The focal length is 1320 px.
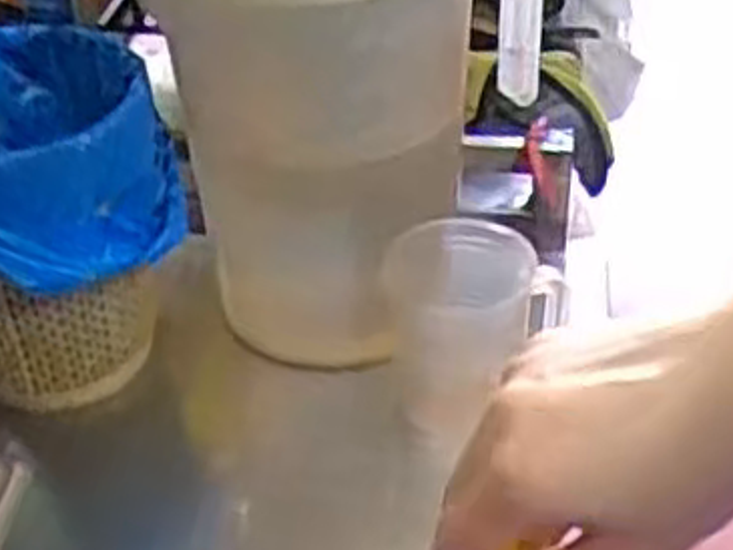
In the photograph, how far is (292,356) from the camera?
2.516 ft

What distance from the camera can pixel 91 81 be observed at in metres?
0.703

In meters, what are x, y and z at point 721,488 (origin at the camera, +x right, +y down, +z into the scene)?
(0.097, 0.059, 0.363)

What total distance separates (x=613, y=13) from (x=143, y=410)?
5.141 ft

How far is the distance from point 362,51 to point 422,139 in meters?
0.070

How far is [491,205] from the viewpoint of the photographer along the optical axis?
87.9 cm

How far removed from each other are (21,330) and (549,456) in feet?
1.314

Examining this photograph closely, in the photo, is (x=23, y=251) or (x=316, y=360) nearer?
(x=23, y=251)

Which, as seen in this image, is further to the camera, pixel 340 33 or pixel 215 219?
pixel 215 219

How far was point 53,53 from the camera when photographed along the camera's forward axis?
2.323ft

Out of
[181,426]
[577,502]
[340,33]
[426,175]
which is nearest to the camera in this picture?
[577,502]

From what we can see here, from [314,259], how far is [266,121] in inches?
3.83

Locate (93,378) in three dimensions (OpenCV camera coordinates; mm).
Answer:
(-150, 57, 726)

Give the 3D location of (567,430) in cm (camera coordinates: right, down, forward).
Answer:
(5.4, 4.2, 35.5)

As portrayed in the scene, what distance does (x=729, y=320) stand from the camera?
35.3 centimetres

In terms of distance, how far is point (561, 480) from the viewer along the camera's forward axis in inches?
14.07

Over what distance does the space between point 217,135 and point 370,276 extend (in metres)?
0.121

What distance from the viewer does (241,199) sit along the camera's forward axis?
2.312ft

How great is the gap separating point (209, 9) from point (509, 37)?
0.219 m

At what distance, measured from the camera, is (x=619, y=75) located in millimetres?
2131

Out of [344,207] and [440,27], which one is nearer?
[440,27]

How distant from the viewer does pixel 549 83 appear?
960mm

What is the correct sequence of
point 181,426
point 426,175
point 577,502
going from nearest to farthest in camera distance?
point 577,502 → point 426,175 → point 181,426
